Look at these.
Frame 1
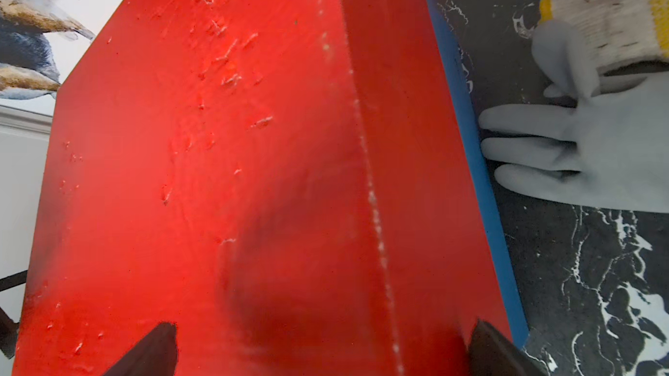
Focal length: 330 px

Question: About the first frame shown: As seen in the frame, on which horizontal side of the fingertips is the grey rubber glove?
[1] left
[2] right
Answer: [2]

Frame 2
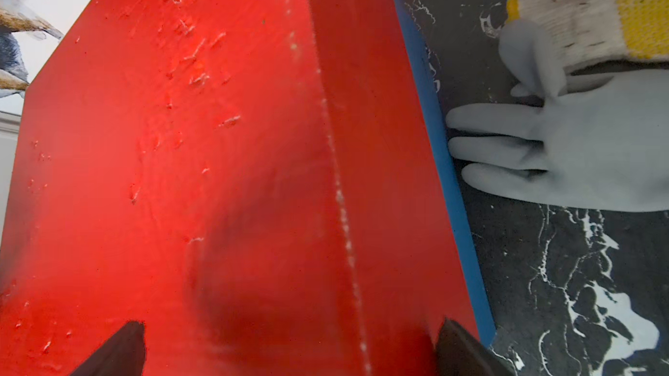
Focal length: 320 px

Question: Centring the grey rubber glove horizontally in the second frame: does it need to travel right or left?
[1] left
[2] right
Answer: [1]

